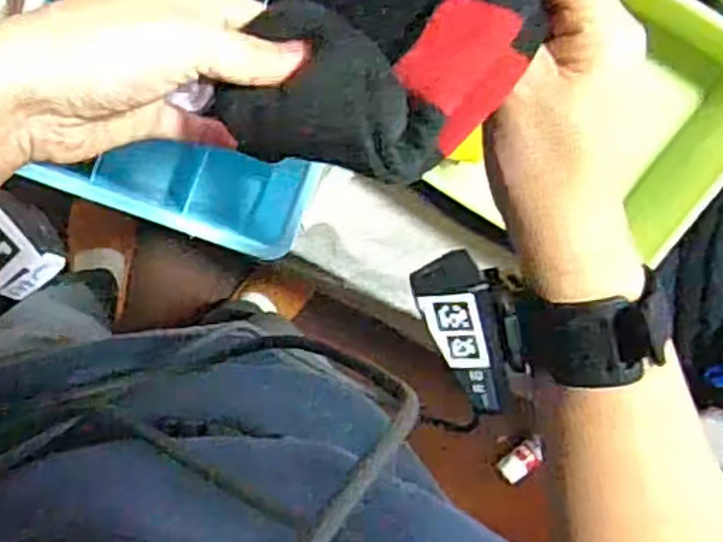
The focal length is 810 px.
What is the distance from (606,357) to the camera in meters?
0.34

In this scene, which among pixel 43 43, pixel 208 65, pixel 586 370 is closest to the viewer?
pixel 43 43

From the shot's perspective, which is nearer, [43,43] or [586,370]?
[43,43]

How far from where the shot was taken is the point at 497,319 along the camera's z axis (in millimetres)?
356

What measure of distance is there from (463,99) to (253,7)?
94 mm

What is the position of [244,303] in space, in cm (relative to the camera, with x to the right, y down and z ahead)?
(-18.9, 5.0, 128.1)

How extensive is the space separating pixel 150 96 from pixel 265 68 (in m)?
0.05

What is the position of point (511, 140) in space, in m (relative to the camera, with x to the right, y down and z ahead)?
(0.055, -0.050, 0.313)

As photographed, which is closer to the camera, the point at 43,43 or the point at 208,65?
the point at 43,43

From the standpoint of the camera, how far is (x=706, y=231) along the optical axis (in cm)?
83.7

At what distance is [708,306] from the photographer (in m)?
0.86

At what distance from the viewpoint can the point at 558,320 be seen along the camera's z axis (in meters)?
0.34

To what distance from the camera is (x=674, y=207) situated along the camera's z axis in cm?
75.1

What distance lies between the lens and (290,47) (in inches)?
12.22

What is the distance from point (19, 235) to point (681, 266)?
2.423ft

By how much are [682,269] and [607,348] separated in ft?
1.87

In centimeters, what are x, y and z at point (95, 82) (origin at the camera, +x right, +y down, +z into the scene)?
(-9.2, -6.5, 26.6)

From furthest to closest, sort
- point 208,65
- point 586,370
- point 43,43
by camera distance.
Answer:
point 586,370, point 208,65, point 43,43

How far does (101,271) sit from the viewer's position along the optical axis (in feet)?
3.96

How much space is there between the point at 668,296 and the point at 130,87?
71.5cm

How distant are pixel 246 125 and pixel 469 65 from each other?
8.6cm

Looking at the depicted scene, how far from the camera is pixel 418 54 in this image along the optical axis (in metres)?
0.30
